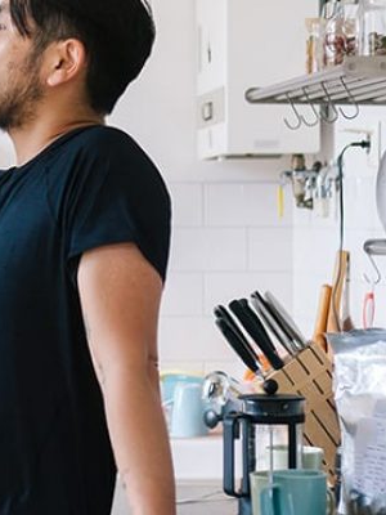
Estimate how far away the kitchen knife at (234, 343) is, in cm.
281.6
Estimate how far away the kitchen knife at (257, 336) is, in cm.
277.7
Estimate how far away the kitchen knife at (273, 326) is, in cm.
282.0
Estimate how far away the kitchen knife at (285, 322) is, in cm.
282.2
